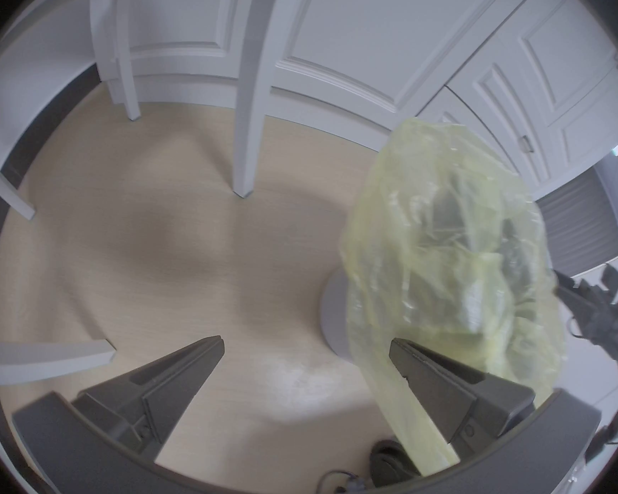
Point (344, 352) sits 10.1 in from the camera.
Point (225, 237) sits 10.7 in from the camera.
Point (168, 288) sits 8.5 in from the camera.
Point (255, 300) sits 10.1 in from the camera.
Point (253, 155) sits 9.1 in from the camera.
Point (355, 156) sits 18.1 in from the camera.
